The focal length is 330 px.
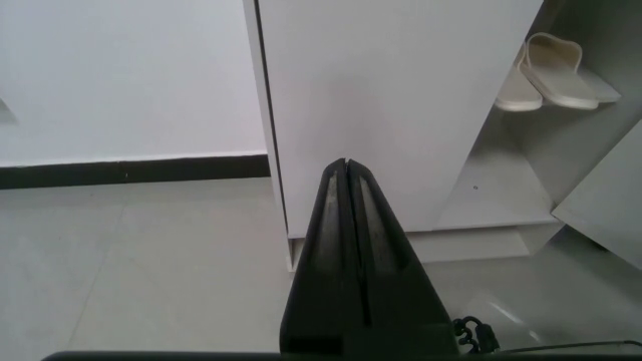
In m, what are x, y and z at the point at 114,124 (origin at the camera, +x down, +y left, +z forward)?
(-0.138, 0.484, 0.783)

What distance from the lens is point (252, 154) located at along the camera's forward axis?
875 mm

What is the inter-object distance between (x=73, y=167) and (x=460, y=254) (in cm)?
101.1

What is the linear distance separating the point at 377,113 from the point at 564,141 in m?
0.484

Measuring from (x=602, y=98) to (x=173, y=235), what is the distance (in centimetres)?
92.3

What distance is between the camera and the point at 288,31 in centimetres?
32.8

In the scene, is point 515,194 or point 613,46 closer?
point 613,46

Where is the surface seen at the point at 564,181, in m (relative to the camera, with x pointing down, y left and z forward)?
(-0.004, -0.495, 0.653)

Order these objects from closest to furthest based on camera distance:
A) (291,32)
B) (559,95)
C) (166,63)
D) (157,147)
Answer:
1. (291,32)
2. (559,95)
3. (166,63)
4. (157,147)

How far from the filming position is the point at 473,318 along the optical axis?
69.7 cm

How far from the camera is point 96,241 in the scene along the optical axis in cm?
81.6

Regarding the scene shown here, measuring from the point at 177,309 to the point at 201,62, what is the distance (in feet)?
1.734

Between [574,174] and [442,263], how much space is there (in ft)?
1.074

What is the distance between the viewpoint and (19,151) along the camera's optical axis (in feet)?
2.720

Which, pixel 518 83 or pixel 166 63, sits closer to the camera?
pixel 518 83

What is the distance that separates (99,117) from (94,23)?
231 millimetres

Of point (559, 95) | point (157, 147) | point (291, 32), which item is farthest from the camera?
point (157, 147)

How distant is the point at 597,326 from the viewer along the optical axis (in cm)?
69.2

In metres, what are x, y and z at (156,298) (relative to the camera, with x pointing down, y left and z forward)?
(0.257, 0.358, 0.728)

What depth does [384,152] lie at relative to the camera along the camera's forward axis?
1.528 feet

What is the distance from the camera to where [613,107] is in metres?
0.545

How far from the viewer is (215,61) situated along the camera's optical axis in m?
0.679

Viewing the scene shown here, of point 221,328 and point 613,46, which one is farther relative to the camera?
point 221,328
